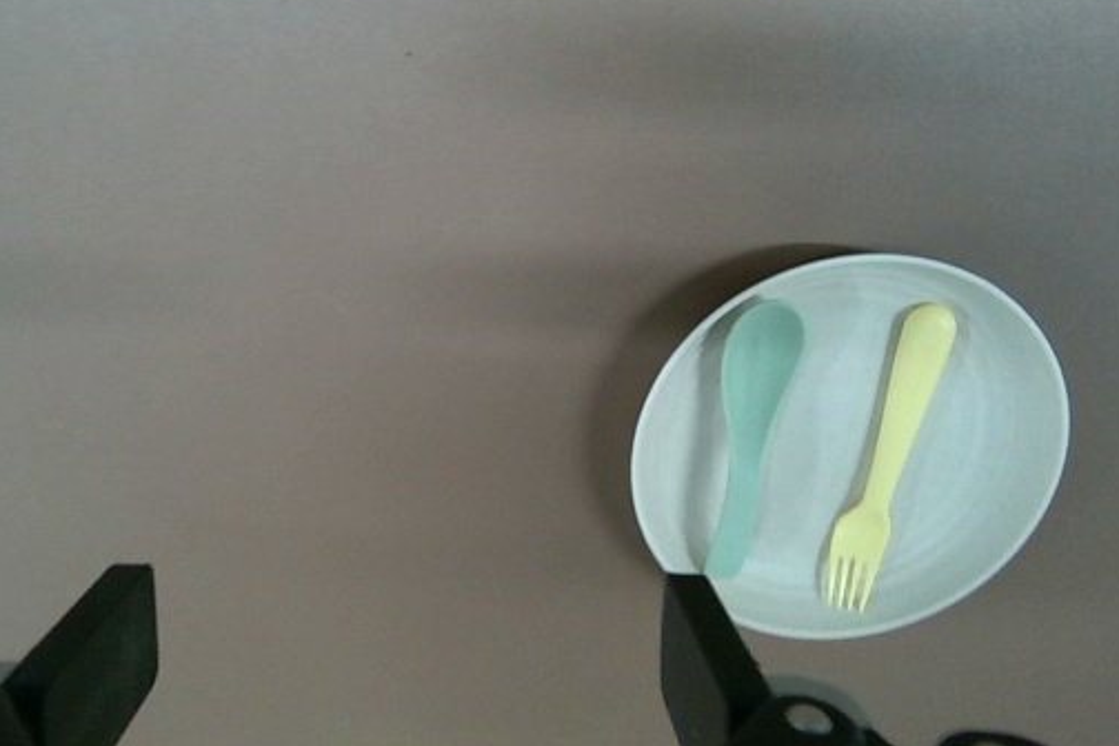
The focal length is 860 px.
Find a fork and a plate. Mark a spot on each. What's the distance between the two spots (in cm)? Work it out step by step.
Fork: pixel (929, 329), depth ~ 39.3 cm
Plate: pixel (982, 474), depth ~ 42.1 cm
Gap in the image plane ~ 8.3 cm
Depth gap = 42.1 - 39.3 = 2.8 cm
Straight-line distance = sqrt(gap in the image plane**2 + depth gap**2) = sqrt(8.3**2 + 2.8**2) = 8.8 cm
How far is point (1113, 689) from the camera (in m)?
0.462
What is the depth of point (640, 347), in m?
0.408
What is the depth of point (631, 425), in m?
0.421
